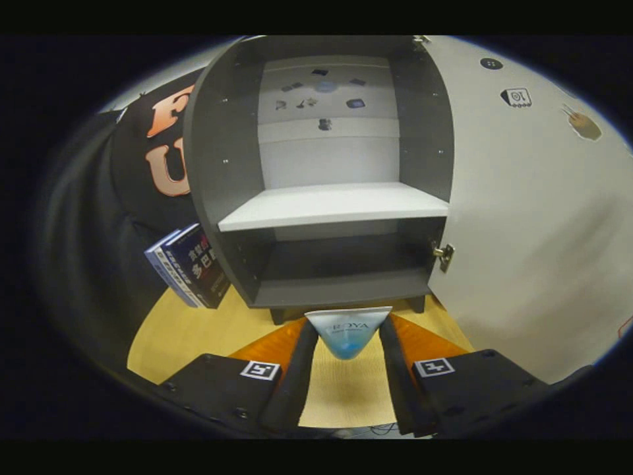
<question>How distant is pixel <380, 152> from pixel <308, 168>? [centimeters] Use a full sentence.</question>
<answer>A string stretched from pixel <308, 168> to pixel <380, 152> would measure 18.7 cm.</answer>
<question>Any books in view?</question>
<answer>Yes.</answer>
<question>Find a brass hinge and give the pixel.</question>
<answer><443, 254></answer>
